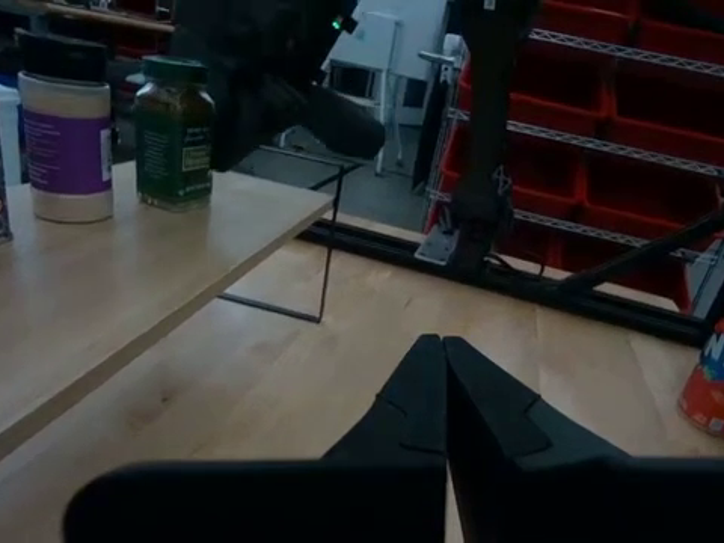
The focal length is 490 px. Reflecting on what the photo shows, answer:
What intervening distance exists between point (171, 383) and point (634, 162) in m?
2.136

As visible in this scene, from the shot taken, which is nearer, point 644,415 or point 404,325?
point 644,415

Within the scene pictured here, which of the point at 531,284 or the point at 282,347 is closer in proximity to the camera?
the point at 282,347

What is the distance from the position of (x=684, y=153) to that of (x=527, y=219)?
2.134 feet

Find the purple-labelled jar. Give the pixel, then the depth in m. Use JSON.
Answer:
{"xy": [67, 144], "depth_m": 0.320}

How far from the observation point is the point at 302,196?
0.497 m

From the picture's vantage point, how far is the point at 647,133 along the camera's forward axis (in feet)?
6.002

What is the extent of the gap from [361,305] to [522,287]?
0.260m

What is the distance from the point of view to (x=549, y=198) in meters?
2.001

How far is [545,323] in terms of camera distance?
26.03 inches

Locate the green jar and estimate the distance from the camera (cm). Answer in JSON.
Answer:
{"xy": [175, 134], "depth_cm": 36.7}

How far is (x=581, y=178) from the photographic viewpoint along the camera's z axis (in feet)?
6.570

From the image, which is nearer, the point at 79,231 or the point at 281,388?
the point at 79,231

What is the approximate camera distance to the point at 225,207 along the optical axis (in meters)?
0.429

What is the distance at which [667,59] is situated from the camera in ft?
5.411

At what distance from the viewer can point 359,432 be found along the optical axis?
6.5cm

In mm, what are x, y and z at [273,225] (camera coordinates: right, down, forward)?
(-71, -37, 408)

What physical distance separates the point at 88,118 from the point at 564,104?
6.708 feet

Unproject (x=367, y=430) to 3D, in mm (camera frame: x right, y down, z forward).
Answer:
(1, 21, 65)
